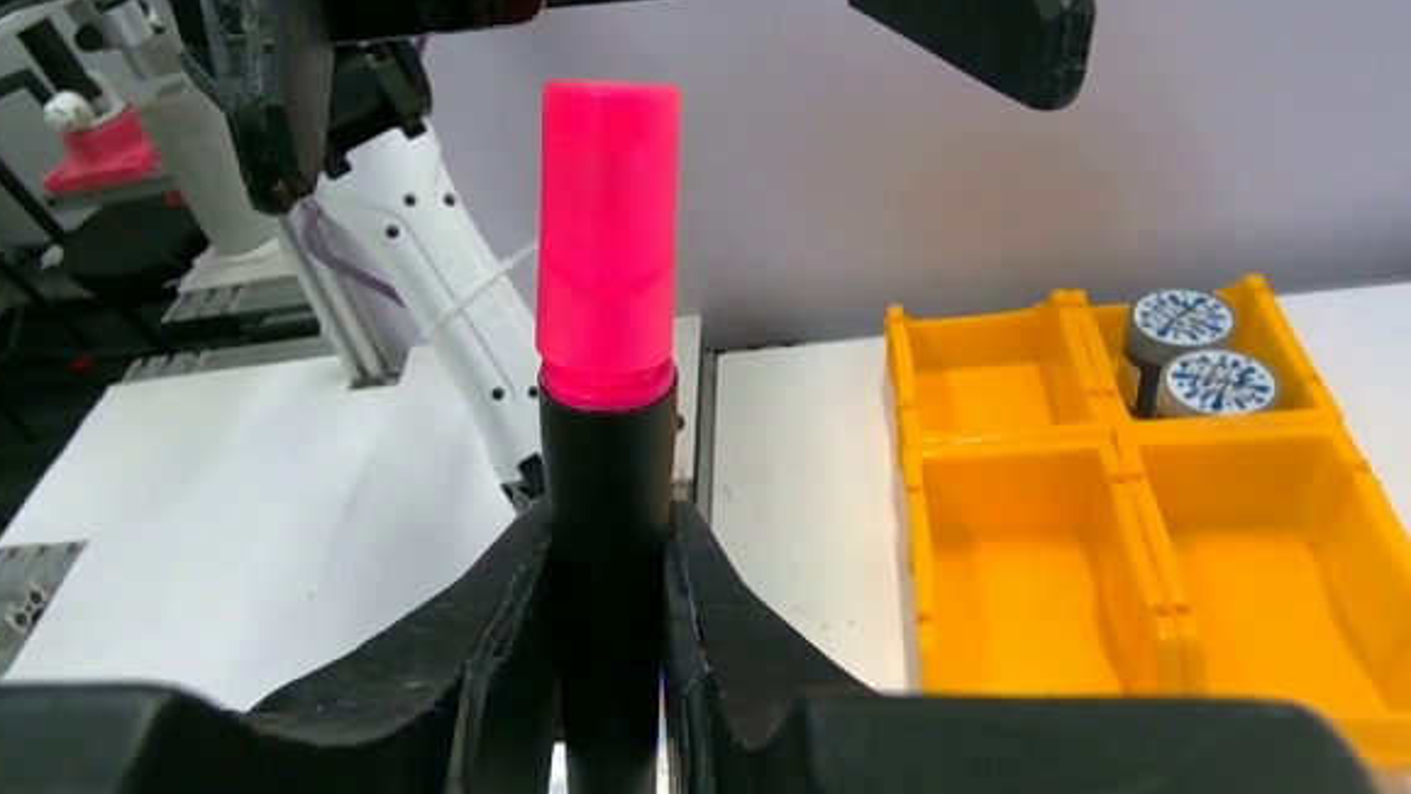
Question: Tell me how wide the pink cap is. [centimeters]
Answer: 1.5

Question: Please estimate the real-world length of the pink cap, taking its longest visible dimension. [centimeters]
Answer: 3.5

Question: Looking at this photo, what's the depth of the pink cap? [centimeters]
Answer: 9.9

